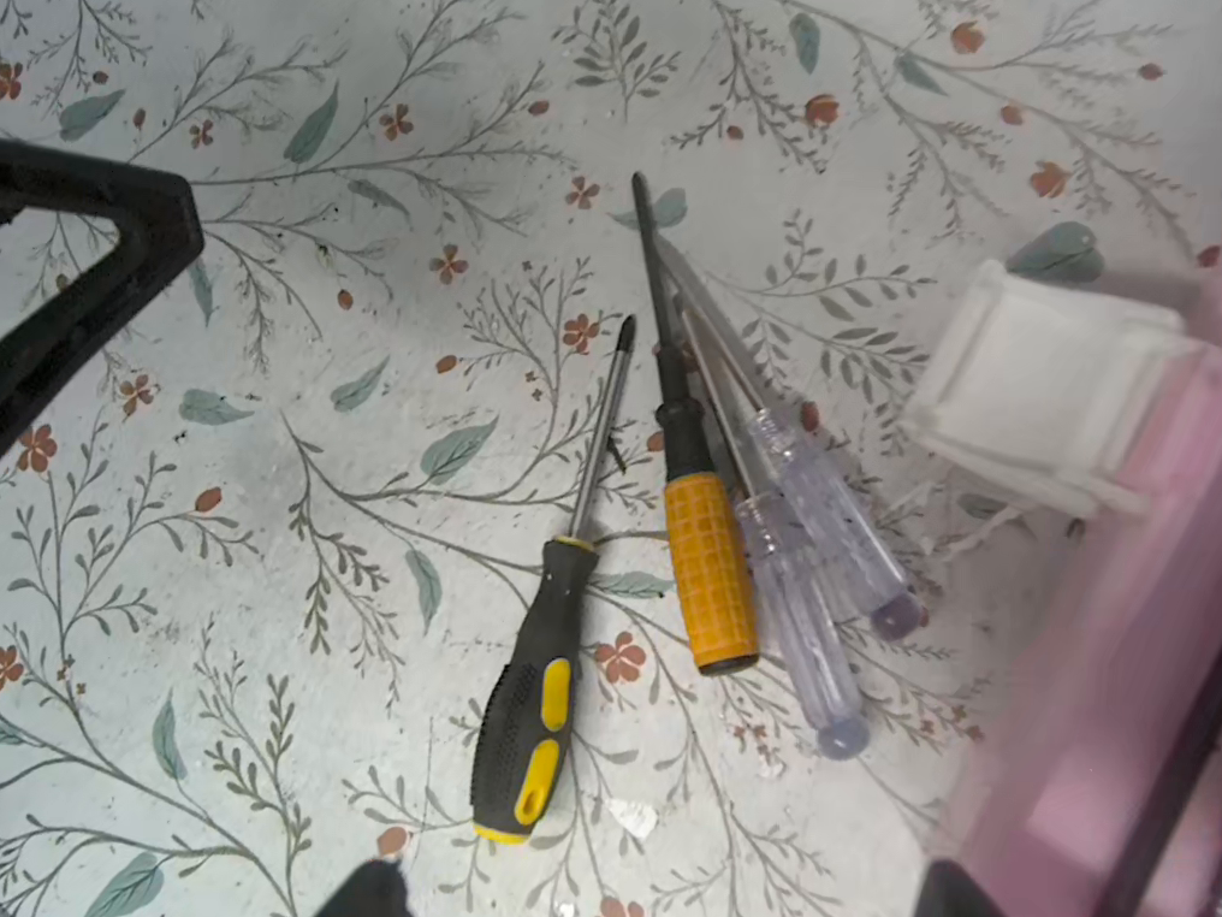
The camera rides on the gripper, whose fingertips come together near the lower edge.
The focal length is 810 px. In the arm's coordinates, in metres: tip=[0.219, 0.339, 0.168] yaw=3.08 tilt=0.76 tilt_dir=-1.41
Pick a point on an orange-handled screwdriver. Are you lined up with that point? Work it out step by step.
Orange-handled screwdriver: at (705, 537)
Spot straight below the gripper: (756, 770)
Offset right in the picture ~ -0.012 m
Offset up in the picture ~ 0.063 m
Picture right, in the arm's axes = (cos(yaw), sin(yaw)) = (cos(3.08), sin(3.08)) = (-0.998, 0.062)
Picture up, in the arm's axes = (-sin(yaw), cos(yaw)) = (-0.062, -0.998)
Move = offset right * picture right + offset up * picture up = -0.012 * (-0.998, 0.062) + 0.063 * (-0.062, -0.998) = (0.008, -0.064) m
New position = tip + move = (0.219, 0.339) + (0.008, -0.064) = (0.227, 0.275) m
Length of the move = sqrt(0.008**2 + (-0.064)**2) = 0.064 m
Lined up (within 0.02 m)? 0.064 >= 0.02, so no
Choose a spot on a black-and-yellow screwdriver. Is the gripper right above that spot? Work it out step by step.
Black-and-yellow screwdriver: at (528, 713)
Spot straight below the gripper: (756, 770)
Offset right in the picture ~ -0.064 m
Offset up in the picture ~ 0.016 m
Picture right, in the arm's axes = (cos(yaw), sin(yaw)) = (cos(3.08), sin(3.08)) = (-0.998, 0.062)
Picture up, in the arm's axes = (-sin(yaw), cos(yaw)) = (-0.062, -0.998)
Move = offset right * picture right + offset up * picture up = -0.064 * (-0.998, 0.062) + 0.016 * (-0.062, -0.998) = (0.063, -0.020) m
New position = tip + move = (0.219, 0.339) + (0.063, -0.020) = (0.282, 0.319) m
Length of the move = sqrt(0.063**2 + (-0.020)**2) = 0.066 m
Lined up (within 0.02 m)? 0.066 >= 0.02, so no
